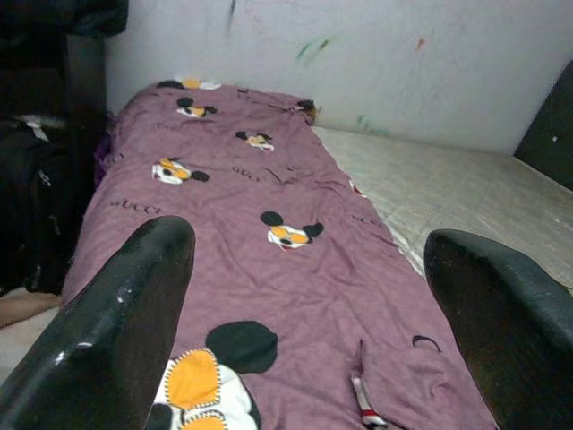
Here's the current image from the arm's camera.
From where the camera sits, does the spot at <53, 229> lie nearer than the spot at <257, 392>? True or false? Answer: false
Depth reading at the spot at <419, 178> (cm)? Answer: about 128.5 cm
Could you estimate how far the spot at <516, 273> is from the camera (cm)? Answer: about 7.0 cm
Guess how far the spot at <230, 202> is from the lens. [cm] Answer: about 83.4 cm
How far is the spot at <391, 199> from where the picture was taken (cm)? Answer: about 108.2 cm
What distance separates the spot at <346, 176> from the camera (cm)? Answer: about 106.6 cm
